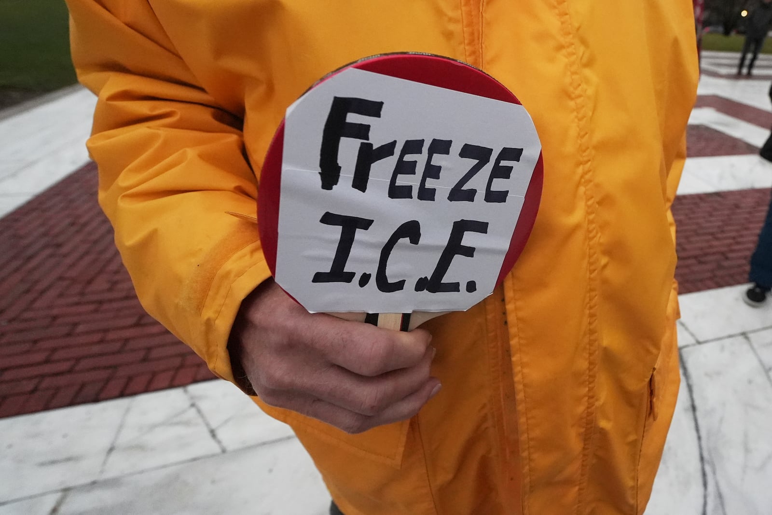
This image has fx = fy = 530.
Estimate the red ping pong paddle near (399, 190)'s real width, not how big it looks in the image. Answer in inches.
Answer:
6.1 inches.
